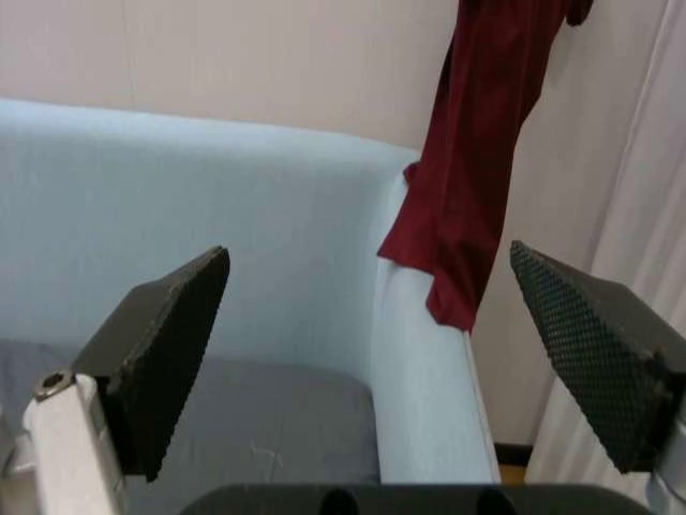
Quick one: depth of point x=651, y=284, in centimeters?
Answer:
69.7 cm, roughly.
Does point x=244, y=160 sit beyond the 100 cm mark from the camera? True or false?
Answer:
False.
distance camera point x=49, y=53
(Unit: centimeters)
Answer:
Looks like 76.7 cm.
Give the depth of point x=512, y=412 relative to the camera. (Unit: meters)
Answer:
Somewhere near 1.112 m.
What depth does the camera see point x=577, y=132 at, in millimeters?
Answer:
The depth is 845 mm.
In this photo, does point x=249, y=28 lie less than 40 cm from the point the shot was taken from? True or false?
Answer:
False.
